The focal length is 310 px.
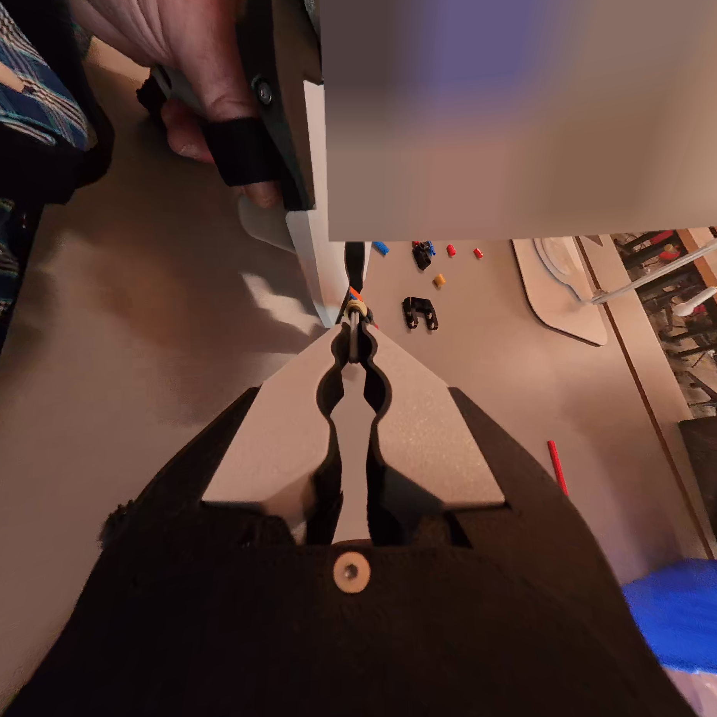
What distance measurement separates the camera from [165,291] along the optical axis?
14.7 centimetres

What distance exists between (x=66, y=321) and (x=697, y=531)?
0.592 metres

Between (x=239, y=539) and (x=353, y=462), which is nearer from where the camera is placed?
(x=239, y=539)

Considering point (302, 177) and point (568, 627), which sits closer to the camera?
point (568, 627)

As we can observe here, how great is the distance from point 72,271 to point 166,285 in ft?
0.111

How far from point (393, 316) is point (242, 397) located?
0.150 m

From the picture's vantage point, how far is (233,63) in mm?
111

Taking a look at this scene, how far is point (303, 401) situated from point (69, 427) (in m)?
0.094

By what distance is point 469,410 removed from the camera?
87 mm

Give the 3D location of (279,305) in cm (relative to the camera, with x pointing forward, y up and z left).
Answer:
(17.7, 3.0, 4.5)

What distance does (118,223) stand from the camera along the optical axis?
14.6 centimetres

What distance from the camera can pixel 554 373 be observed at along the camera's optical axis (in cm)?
31.3

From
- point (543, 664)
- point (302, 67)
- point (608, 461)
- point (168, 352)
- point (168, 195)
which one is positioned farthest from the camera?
point (608, 461)

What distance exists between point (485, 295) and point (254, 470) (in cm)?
28.1

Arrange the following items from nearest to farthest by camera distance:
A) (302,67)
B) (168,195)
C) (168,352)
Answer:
(302,67) < (168,352) < (168,195)

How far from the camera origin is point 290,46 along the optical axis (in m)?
0.099

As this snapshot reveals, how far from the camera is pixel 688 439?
1.405 feet

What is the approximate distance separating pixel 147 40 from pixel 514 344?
305 millimetres

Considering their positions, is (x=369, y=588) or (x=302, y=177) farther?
(x=302, y=177)

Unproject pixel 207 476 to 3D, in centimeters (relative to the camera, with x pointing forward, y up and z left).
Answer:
(6.8, -2.6, 3.3)

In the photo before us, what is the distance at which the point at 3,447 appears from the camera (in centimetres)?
10.3

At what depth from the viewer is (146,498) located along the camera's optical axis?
0.207 feet

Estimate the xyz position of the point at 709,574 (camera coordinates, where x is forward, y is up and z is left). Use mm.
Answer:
(254, -173, -281)
